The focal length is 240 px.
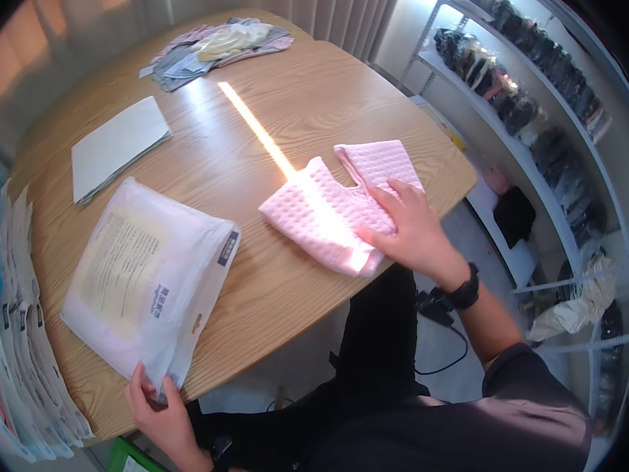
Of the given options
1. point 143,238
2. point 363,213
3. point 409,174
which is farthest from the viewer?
point 409,174

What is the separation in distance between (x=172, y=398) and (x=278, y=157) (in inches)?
15.59

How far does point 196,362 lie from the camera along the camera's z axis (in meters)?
0.27

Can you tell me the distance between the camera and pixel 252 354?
28.7cm

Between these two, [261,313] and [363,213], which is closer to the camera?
[261,313]

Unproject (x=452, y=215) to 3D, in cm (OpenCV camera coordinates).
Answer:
(80.5, -12.7, 123.9)

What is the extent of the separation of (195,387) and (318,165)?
376mm

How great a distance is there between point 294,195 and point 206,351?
0.25m

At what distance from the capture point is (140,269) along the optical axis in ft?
0.84

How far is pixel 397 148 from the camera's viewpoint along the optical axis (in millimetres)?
403

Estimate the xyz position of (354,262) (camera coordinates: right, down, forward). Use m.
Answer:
(0.053, 0.035, 0.318)

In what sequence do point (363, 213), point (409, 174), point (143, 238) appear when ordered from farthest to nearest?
point (409, 174)
point (363, 213)
point (143, 238)

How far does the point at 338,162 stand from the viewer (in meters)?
0.40

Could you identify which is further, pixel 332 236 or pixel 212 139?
pixel 212 139

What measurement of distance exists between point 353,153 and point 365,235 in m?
0.14

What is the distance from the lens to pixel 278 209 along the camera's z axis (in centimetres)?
32.7

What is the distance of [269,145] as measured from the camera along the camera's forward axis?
393 millimetres

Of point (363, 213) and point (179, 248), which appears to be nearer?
point (179, 248)

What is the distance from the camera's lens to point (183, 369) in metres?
0.26

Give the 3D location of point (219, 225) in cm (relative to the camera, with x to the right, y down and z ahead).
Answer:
(-12.7, -1.5, 30.7)

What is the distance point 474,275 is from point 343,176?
0.840 ft

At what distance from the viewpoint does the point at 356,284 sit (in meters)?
0.34

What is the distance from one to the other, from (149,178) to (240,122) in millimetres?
193
